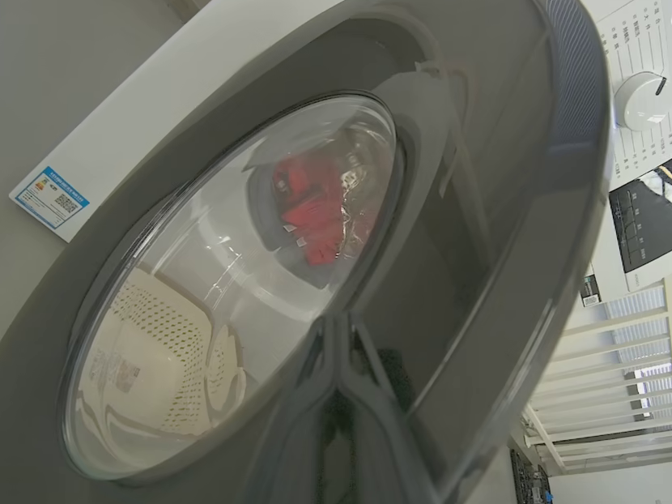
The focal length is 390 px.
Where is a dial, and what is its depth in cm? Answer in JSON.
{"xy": [640, 101], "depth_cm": 35.3}
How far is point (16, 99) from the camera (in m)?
0.577
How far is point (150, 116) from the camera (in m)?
0.418
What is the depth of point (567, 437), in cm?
196.6
